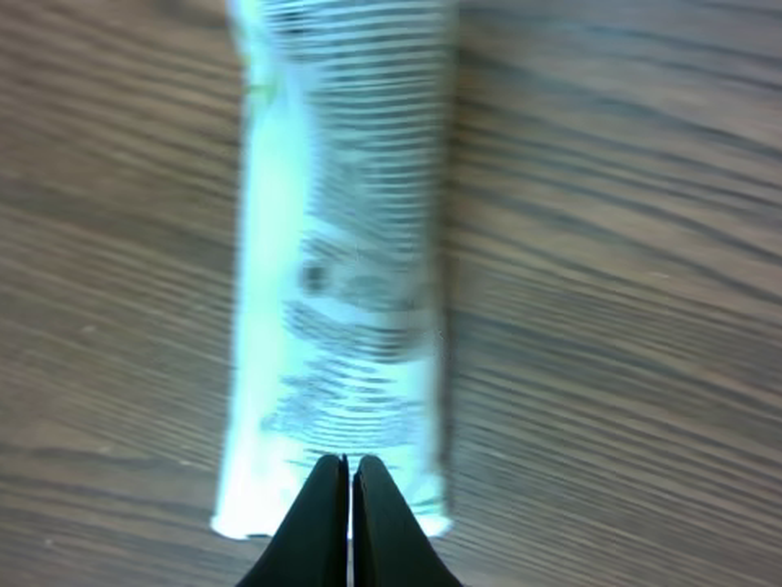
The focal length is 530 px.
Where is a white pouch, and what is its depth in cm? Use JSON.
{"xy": [349, 57], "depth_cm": 11.0}
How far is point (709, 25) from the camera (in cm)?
11.9
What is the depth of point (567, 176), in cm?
13.6
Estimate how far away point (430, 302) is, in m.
0.135
